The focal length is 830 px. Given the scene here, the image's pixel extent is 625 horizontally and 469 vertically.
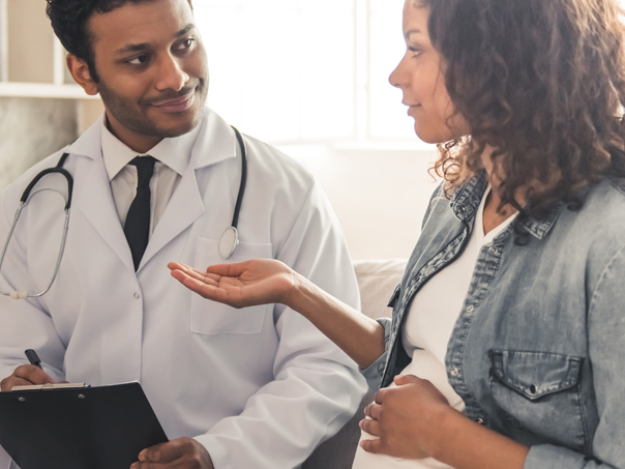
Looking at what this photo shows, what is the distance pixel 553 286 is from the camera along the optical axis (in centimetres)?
93

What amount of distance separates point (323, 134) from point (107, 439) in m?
3.44

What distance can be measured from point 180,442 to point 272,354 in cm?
30

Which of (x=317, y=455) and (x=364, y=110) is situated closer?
(x=317, y=455)

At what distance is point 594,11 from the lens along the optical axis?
3.21ft

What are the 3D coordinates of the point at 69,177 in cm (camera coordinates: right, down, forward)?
(-48, -11, 161)

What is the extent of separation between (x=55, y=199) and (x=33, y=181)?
5 cm

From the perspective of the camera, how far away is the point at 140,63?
1.59 meters

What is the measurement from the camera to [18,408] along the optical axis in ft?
4.15

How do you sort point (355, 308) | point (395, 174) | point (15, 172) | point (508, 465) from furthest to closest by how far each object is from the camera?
1. point (395, 174)
2. point (15, 172)
3. point (355, 308)
4. point (508, 465)

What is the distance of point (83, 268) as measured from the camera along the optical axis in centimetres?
155

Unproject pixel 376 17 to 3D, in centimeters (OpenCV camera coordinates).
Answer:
(35, -120, 456)

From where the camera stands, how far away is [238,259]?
154 centimetres

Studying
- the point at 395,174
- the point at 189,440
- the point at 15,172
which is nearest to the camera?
the point at 189,440

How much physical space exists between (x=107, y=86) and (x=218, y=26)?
8.61 feet

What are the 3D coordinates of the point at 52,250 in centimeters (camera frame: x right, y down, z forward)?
(-51, 3, 159)

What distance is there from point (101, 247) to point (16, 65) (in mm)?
1821

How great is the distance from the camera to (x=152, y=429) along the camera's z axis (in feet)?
4.17

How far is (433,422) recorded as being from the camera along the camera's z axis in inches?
39.4

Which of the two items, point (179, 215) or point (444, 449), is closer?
point (444, 449)

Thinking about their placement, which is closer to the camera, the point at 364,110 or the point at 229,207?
the point at 229,207

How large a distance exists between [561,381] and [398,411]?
0.22 m

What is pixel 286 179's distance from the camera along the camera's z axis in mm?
1633
